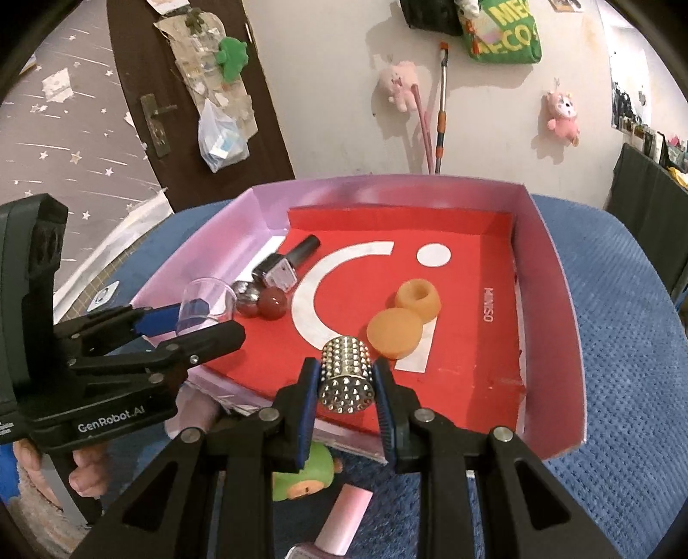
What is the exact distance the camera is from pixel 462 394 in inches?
5.68

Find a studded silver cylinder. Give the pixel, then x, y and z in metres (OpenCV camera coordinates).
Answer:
[346, 376], at (0.001, 0.033, 0.110)

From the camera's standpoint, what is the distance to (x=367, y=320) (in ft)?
0.679

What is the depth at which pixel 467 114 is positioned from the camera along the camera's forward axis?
2.866 feet

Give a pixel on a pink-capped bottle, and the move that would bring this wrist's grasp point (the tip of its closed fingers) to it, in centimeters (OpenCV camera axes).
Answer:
(344,520), offset (-0.1, 7.7, -3.0)

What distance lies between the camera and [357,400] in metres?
0.113

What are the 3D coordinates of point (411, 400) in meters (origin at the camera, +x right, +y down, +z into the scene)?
(0.024, 0.036, 0.088)

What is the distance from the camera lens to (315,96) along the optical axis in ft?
3.410

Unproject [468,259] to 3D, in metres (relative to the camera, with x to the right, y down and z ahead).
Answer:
(0.114, -0.036, 0.223)

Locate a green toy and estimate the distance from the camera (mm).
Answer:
(308, 477), 105 mm

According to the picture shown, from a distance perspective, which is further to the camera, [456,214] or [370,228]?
[370,228]

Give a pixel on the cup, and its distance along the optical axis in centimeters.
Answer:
(207, 303), 15.9 centimeters

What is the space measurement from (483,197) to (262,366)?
0.810ft

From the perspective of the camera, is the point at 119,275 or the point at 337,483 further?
the point at 119,275

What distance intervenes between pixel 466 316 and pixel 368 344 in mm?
78

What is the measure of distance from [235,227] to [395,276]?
0.661 ft

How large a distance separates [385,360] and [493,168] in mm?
1319

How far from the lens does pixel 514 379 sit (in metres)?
0.137

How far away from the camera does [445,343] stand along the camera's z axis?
0.174 meters

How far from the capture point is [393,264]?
245 mm

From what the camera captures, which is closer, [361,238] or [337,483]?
[337,483]
